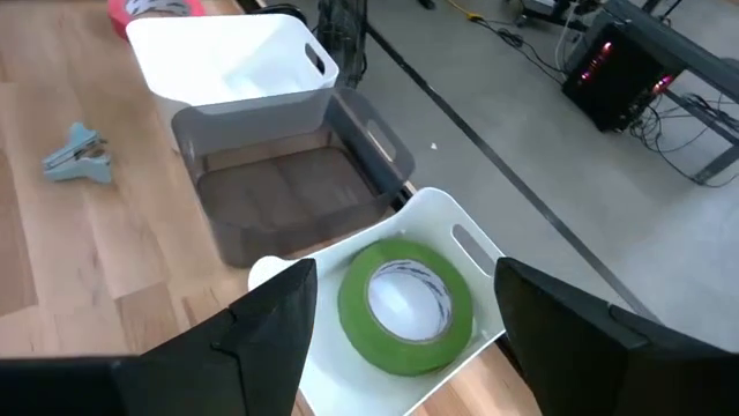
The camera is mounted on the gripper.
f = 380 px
[request] Determine where the green tape lies with respect to the gripper's fingertips, reporting x, y, z in cm with camera axes x right, y down, z forward.
[reply] [1.4, 10.1, 19.2]
